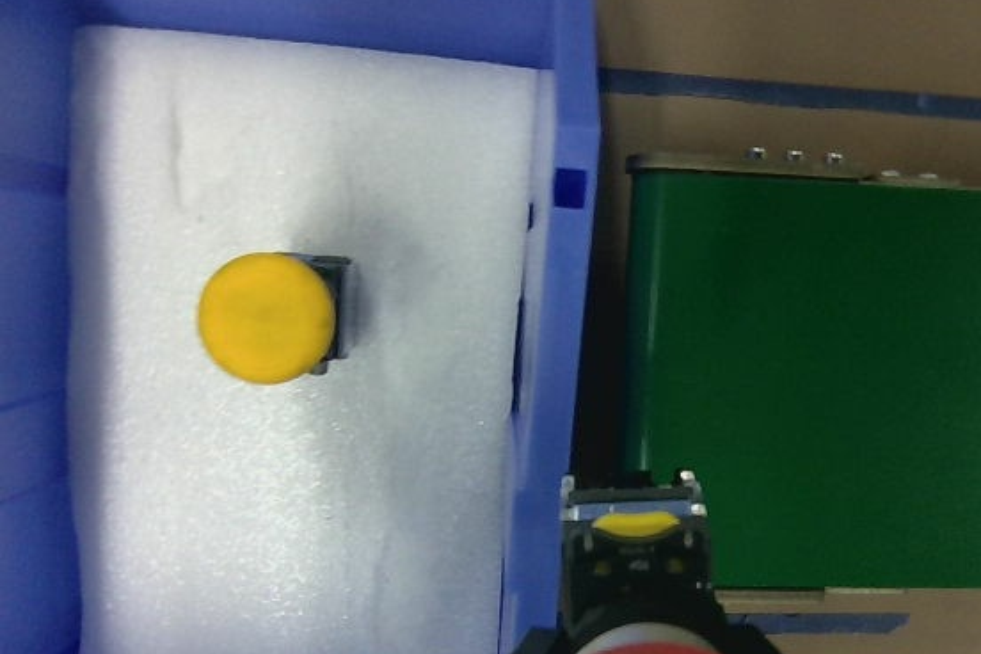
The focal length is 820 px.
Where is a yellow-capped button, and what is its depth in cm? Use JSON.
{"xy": [626, 525], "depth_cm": 16.3}
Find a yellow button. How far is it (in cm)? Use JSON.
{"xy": [267, 310], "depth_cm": 24.1}
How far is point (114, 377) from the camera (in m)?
0.311
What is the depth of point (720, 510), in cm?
29.6
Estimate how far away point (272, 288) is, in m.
0.240
